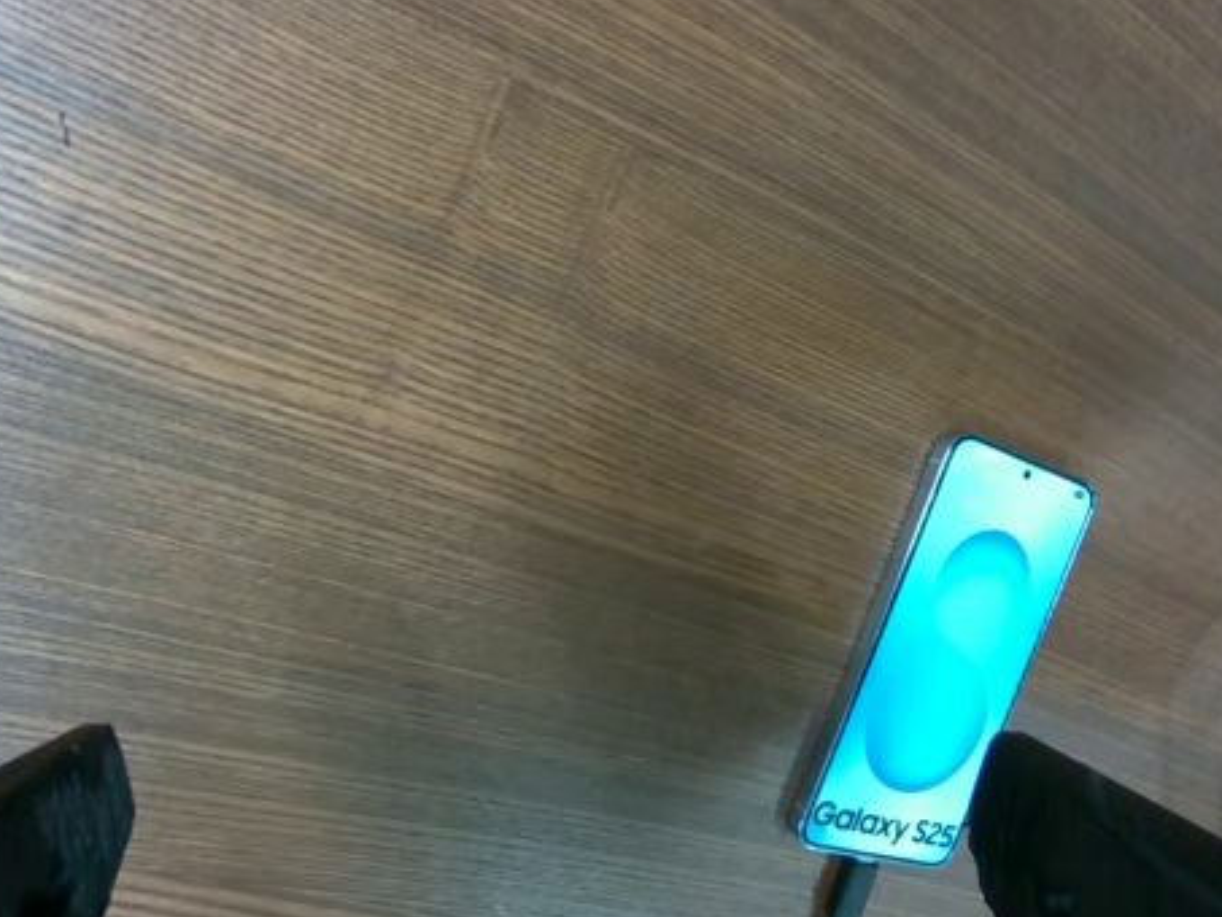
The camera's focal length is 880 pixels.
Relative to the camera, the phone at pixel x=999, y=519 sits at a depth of 0.286 m.
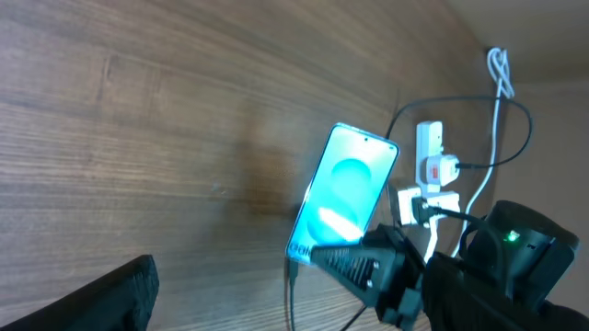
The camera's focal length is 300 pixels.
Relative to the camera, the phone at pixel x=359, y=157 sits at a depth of 0.280 m.
